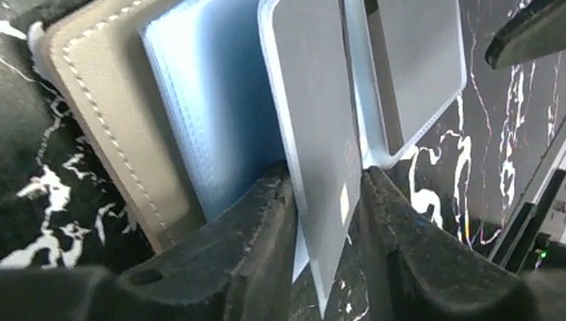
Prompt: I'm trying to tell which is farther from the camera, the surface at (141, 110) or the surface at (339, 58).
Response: The surface at (339, 58).

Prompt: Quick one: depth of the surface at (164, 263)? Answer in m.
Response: 0.084 m.

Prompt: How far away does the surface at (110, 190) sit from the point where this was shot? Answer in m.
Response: 0.126 m.

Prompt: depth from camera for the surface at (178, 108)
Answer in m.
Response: 0.114 m.

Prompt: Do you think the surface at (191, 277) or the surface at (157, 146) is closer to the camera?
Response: The surface at (191, 277).

